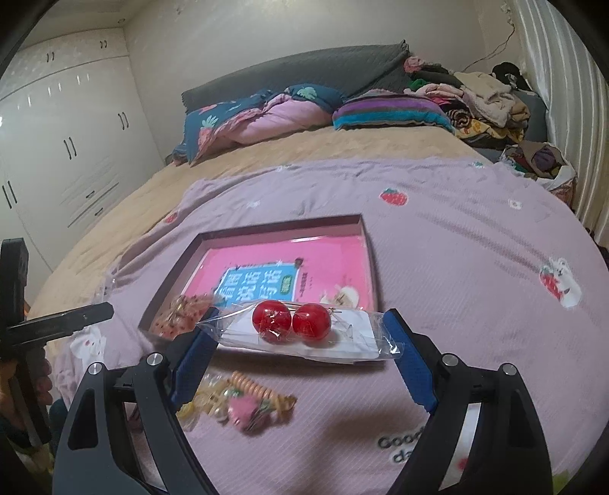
The depth of point (117, 234) is 706 millimetres.
The depth of point (321, 132) is 1126 millimetres.
The depth of point (377, 237) is 356 millimetres.
The depth of point (149, 192) is 1055 millimetres.
The depth of point (333, 341) is 91 millimetres.
The depth of point (367, 206) is 432 millimetres.
Point (367, 60) appears at a camera distance of 1418 millimetres.
